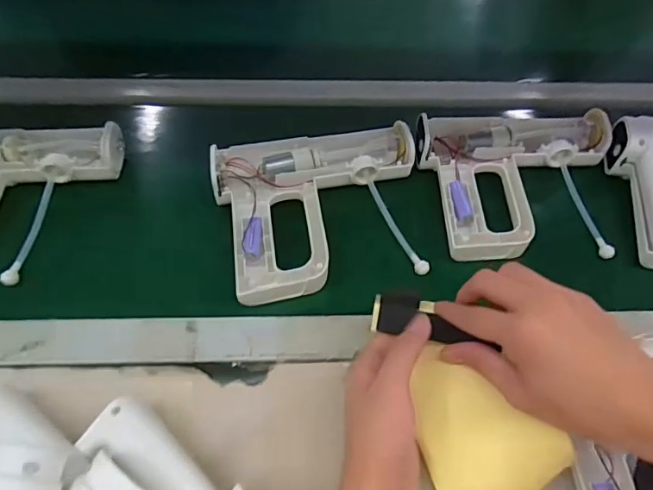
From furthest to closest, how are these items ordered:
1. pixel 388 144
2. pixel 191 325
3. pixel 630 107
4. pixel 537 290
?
1. pixel 630 107
2. pixel 388 144
3. pixel 191 325
4. pixel 537 290

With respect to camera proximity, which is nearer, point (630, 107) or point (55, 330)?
point (55, 330)

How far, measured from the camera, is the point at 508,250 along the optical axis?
0.472 m

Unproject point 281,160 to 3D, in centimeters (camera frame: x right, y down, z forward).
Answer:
(-4.8, -9.0, 51.8)

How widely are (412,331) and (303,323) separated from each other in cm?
12.7

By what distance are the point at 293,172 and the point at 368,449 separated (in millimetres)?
304

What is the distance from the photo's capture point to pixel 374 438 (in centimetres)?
30.4

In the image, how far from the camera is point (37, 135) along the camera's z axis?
54.7 centimetres

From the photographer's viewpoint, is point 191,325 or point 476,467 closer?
point 476,467

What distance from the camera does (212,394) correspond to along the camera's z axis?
0.390m

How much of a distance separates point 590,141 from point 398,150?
0.222 m

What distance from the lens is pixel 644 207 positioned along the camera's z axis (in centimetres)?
49.6

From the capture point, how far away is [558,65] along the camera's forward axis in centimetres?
99.5

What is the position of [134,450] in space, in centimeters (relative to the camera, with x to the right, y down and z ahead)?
(-12.8, 13.7, 32.6)

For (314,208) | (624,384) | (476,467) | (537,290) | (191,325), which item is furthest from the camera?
(314,208)

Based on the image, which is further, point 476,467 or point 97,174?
point 97,174

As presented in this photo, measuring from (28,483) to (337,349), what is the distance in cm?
24.1

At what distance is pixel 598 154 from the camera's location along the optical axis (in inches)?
21.46

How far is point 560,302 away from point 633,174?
319 mm

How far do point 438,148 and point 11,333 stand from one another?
466 millimetres

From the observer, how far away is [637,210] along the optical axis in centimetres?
50.6

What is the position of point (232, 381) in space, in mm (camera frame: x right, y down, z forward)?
(-77, 112, 400)

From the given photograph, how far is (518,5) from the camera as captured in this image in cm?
93.9
